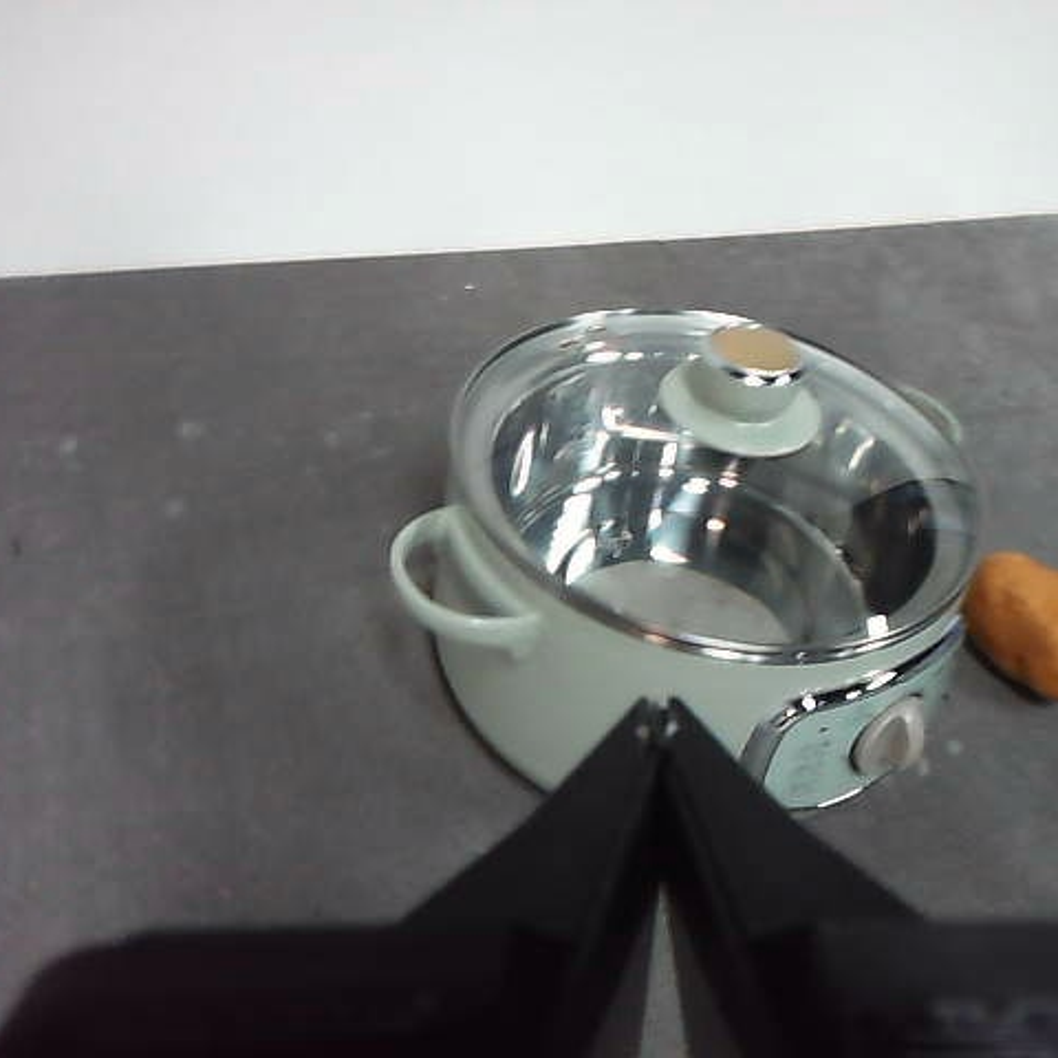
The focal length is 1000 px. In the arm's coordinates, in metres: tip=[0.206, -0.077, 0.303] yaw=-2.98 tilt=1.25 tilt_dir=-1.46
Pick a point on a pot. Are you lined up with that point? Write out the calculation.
Pot: pixel (686, 560)
Spot straight below the gripper: below the image
Offset right in the image ≈ 0.057 m
Offset up in the image ≈ 0.351 m
Image right, in the arm's axes = (cos(yaw), sin(yaw)) = (cos(-2.98), sin(-2.98)) = (-0.987, -0.161)
Image up, in the arm's axes = (-sin(yaw), cos(yaw)) = (0.161, -0.987)
Move = offset right * image right + offset up * image up = 0.057 * (-0.987, -0.161) + 0.351 * (0.161, -0.987) = (0.000, -0.356) m
Target = tip + move = (0.206, -0.077) + (0.000, -0.356) = (0.206, -0.433) m
Distance to move = sqrt(0.000^2 + (-0.356)^2) = 0.356 m
Lined up (within 0.02 m)? 0.356 >= 0.02, so no
